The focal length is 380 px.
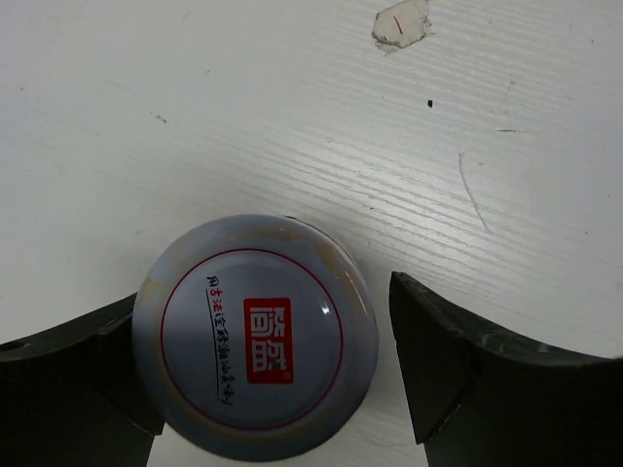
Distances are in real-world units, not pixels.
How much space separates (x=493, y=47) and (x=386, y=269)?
0.378 feet

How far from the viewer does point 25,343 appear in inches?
3.06

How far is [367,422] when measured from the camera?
186mm

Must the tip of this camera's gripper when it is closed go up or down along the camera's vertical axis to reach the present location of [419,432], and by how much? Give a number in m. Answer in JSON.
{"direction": "down", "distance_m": 0.039}

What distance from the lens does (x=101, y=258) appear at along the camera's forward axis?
19.4 centimetres

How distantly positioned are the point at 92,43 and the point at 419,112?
0.544 ft

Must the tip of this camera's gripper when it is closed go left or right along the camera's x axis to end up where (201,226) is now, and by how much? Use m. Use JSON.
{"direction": "left", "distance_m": 0.021}

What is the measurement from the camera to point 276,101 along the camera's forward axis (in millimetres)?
184

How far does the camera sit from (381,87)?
0.18 metres

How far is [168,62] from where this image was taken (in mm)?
188

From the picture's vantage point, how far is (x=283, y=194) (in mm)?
186

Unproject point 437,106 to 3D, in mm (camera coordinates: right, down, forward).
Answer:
(63, -62, 179)

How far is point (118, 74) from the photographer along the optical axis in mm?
190

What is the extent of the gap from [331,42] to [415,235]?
101 millimetres

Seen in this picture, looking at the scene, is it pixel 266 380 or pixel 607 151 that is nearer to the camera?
pixel 266 380

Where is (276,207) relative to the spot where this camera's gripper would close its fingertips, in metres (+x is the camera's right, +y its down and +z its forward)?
(-0.008, -0.031, 0.037)

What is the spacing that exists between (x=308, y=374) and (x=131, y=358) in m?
0.04

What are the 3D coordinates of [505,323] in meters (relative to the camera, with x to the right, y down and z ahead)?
(0.095, 0.041, 0.180)

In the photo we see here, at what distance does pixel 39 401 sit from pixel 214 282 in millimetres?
40

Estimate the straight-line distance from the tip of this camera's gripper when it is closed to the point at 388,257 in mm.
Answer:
57

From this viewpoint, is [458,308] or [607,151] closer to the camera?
[458,308]

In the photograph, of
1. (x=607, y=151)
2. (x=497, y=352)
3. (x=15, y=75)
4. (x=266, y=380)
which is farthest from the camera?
(x=15, y=75)

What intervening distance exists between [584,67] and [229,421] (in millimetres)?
208

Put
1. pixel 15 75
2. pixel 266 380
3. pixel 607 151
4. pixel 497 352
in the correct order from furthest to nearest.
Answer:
pixel 15 75 > pixel 607 151 > pixel 266 380 > pixel 497 352

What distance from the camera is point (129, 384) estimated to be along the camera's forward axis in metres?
0.10

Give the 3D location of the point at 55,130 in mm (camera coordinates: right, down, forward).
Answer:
(-127, -55, 194)
